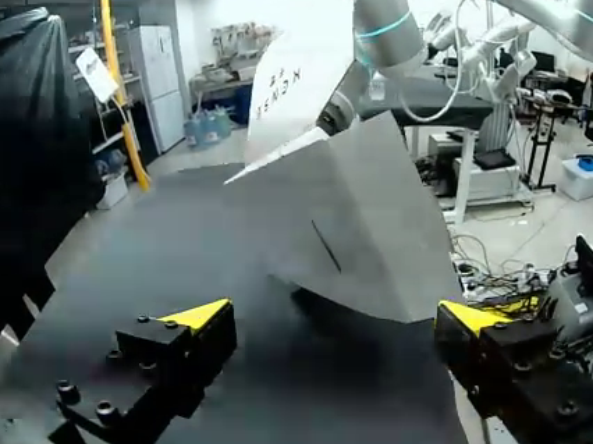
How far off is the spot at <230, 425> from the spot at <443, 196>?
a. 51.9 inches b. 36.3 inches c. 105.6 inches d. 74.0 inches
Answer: d. 74.0 inches
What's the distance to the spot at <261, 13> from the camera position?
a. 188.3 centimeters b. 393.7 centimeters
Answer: b. 393.7 centimeters
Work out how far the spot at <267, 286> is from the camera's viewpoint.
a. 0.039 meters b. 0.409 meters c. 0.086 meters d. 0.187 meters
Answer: b. 0.409 meters
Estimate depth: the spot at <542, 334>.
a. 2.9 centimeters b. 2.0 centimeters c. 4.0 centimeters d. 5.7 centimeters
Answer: d. 5.7 centimeters
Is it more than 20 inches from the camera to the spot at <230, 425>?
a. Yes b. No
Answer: b. No
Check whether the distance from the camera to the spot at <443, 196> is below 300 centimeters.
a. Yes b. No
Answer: a. Yes
